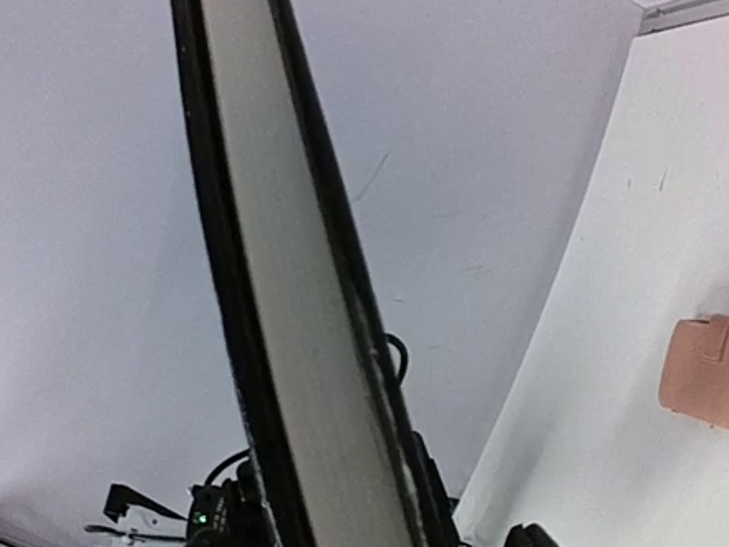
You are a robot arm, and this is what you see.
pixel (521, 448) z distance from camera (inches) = 25.8
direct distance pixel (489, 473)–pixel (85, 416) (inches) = 21.3
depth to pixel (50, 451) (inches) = 27.3
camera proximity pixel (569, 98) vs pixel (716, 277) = pixel (716, 277)
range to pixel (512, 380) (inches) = 29.4
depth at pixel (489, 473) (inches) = 27.9
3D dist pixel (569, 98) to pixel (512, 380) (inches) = 14.9
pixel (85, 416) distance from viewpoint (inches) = 27.1
